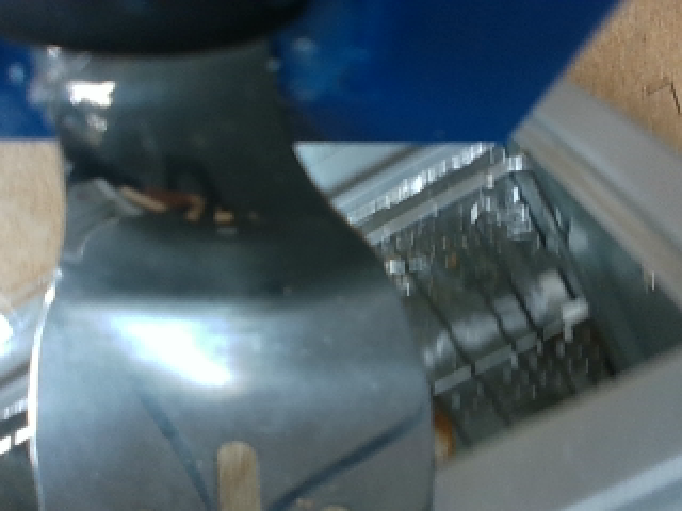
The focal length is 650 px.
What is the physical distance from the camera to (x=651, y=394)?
0.141 meters

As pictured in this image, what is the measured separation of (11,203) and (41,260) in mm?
34

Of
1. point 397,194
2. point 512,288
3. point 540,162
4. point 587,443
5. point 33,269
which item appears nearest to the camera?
point 587,443

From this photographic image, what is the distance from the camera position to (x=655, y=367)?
0.145 meters

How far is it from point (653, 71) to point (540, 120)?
15.7 centimetres

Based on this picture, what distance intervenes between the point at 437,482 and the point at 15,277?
29.4 cm

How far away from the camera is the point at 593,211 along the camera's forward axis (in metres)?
0.187

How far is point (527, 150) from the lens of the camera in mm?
225

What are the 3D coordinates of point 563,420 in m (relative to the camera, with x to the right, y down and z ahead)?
(0.047, 0.037, 0.146)

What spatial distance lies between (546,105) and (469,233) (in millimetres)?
82

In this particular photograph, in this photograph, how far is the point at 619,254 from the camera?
7.23 inches

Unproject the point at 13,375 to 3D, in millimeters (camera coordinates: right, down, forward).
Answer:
(-152, 56, 296)

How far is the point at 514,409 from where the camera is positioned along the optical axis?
1.040 ft

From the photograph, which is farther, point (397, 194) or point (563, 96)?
point (397, 194)

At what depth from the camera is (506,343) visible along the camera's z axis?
1.028 ft

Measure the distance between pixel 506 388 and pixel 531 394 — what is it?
1.3 centimetres

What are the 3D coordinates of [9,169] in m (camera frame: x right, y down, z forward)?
(-0.174, -0.043, 0.335)

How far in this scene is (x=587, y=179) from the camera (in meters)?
0.191

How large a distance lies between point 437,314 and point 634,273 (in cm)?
14.0

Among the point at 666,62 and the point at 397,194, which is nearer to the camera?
the point at 397,194

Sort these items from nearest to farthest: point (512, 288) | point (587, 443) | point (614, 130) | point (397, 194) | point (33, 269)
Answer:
point (587, 443)
point (614, 130)
point (397, 194)
point (512, 288)
point (33, 269)

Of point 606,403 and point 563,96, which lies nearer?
point 606,403

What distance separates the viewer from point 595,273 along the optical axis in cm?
22.2
